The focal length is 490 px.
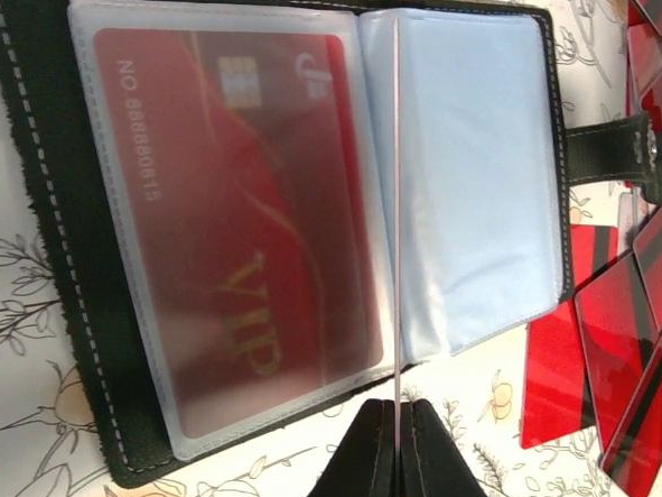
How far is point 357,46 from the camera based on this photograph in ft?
0.404

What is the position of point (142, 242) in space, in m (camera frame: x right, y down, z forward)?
(-0.038, -0.001, 0.103)

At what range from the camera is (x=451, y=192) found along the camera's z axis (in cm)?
13.3

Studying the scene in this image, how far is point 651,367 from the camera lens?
0.212 m

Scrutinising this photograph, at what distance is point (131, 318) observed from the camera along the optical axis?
107 mm

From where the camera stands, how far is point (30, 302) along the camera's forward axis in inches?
4.05

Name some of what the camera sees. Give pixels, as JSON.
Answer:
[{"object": "clear sleeve", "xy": [473, 184]}]

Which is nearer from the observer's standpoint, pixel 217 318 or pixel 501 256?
pixel 217 318

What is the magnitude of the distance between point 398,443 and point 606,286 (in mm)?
153

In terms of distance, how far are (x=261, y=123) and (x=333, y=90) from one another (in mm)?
21

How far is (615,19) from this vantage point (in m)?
0.181

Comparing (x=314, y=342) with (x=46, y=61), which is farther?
(x=314, y=342)

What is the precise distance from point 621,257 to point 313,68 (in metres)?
0.157

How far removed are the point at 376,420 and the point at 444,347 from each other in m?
0.061

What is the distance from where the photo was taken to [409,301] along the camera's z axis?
132 millimetres

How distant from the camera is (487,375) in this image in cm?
16.3

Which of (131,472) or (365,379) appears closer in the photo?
(131,472)

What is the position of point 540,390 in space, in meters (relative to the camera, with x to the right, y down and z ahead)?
(0.080, 0.055, 0.177)
